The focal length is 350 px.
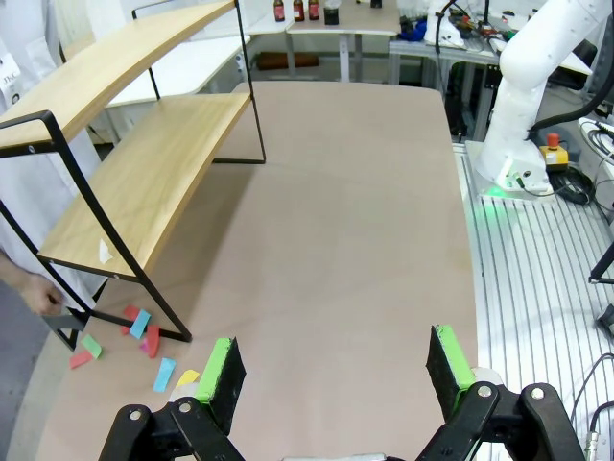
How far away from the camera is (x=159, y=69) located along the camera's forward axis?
1.202 meters

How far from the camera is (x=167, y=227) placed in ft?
1.269

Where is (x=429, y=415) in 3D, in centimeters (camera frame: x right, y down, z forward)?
(14.5, 21.9, 37.2)

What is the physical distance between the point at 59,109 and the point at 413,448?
515mm

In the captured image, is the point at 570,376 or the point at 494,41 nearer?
the point at 570,376

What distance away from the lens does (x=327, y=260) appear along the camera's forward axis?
536 mm

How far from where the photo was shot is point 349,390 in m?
0.404

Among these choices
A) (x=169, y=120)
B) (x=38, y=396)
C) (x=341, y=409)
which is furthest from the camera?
(x=38, y=396)

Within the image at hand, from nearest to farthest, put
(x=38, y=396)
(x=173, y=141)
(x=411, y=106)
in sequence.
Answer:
(x=173, y=141) < (x=411, y=106) < (x=38, y=396)

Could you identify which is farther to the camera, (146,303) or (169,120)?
(169,120)

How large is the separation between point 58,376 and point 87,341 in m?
1.257

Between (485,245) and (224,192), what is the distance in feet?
1.873

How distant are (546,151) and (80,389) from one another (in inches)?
46.83

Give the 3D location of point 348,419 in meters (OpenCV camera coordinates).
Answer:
(0.045, 0.220, 0.379)

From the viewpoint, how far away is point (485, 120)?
1835mm

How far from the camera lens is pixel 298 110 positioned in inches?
33.18

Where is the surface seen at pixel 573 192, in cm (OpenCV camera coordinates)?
(73.7, -12.4, 78.0)

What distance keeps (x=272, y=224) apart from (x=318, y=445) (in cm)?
36.2

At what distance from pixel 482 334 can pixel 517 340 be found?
2.96 inches

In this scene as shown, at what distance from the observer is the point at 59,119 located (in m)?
0.224

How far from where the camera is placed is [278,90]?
929 millimetres

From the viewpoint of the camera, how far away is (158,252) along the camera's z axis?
1.220 feet

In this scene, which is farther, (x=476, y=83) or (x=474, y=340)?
(x=476, y=83)
